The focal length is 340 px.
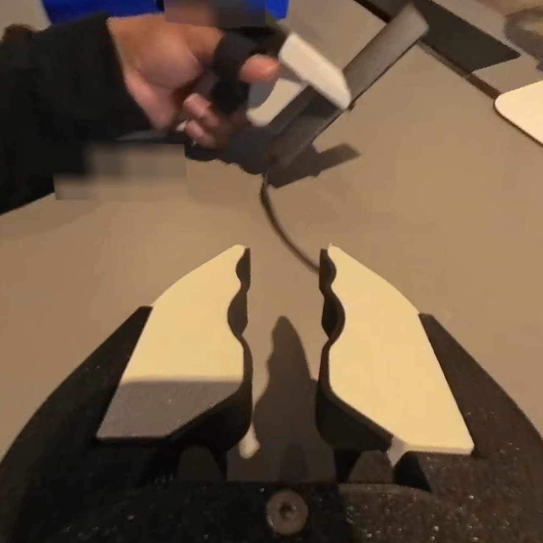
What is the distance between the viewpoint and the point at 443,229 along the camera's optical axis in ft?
0.891

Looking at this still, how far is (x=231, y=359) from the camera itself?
3.03 inches

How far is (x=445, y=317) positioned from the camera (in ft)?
0.755

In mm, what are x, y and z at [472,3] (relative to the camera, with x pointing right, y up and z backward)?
(305, 405, -507)

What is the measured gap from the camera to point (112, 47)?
0.821 feet

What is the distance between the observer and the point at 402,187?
0.297m

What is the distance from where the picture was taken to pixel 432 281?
0.246m

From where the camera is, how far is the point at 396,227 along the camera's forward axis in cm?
27.3

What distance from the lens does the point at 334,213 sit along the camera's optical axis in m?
0.280

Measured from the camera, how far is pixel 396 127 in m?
0.342

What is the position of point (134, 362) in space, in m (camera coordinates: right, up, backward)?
(-0.030, -0.020, -0.077)

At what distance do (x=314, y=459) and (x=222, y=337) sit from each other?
13.8 cm

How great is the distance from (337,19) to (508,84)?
239 millimetres

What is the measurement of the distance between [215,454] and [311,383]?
0.138 m

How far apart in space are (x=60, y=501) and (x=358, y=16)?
1.947ft

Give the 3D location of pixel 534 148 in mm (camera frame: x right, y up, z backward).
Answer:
(261, 121, -328)

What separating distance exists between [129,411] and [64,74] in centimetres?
27.1
